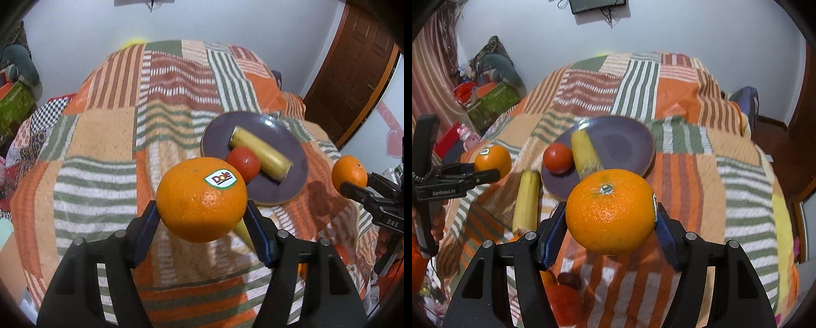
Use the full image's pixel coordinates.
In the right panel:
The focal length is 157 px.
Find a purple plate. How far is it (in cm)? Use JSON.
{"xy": [626, 143], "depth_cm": 25.3}
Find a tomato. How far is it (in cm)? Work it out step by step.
Position in the image: (558, 158)
Endpoints: (556, 142), (560, 175)
Size in the image = sqrt((560 - 556)^2 + (175 - 142)^2) = 33 px
Physical size ≈ 5.2 cm
Distance = focal length * physical size / size in the image = 157 * 5.2 / 33 = 24.7 cm
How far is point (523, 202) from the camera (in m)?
0.184
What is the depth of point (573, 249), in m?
0.156
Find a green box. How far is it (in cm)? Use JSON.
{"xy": [492, 105], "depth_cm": 104.1}
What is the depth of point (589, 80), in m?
0.396
